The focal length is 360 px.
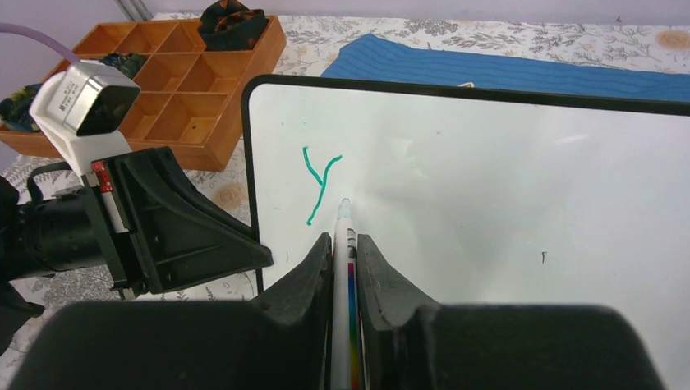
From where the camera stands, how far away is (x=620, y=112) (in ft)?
0.503

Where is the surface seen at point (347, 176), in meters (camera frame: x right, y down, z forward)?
(0.002, -0.011, 0.218)

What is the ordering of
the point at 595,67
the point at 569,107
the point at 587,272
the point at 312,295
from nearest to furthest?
the point at 312,295, the point at 569,107, the point at 587,272, the point at 595,67

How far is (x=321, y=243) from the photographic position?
0.131m

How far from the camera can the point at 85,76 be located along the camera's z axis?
0.217 meters

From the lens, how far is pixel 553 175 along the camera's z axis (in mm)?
172

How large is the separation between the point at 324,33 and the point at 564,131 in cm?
48.8

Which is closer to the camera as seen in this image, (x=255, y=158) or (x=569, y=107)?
(x=569, y=107)

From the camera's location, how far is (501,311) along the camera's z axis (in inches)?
1.30

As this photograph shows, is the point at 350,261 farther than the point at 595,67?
No

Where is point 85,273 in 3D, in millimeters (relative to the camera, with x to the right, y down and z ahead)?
(-290, 88, 395)

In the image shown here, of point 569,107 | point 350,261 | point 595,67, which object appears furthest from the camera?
point 595,67

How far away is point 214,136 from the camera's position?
1.395 feet

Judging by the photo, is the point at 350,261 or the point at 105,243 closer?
the point at 350,261

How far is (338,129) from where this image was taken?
8.28 inches

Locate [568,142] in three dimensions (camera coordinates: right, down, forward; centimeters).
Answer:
(10.5, -2.5, 16.5)

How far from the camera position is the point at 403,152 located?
198 mm

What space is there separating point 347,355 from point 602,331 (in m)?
0.069

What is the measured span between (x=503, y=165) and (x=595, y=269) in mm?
73

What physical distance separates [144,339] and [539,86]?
476mm

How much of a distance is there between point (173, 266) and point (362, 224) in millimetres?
143

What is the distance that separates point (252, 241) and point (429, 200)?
13.6 cm

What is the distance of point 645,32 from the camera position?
451 millimetres
